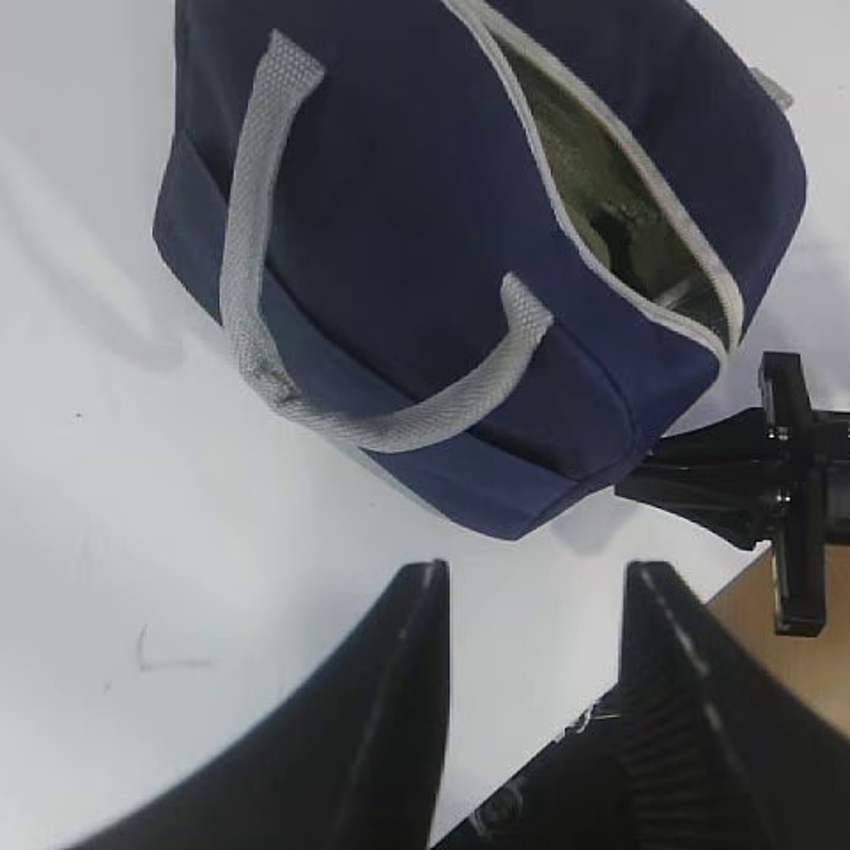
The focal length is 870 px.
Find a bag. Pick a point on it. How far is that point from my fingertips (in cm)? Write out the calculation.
Where the fingertips would meet: at (539, 626), depth ≈ 12.0 cm
Bag: at (452, 231), depth ≈ 27.9 cm
Forward = object depth - fingertip depth = 27.9 - 12.0 = 15.9 cm
Right of the fingertips ≈ -2.5 cm
Down from the fingertips ≈ -8.5 cm
Straight-line distance = sqrt(forward^2 + right^2 + down^2) = sqrt(15.9^2 + (-2.5)^2 + (-8.5)^2) = 18.2 cm
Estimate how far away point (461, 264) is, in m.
0.282
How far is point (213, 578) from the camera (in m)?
0.410
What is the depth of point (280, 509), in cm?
42.7
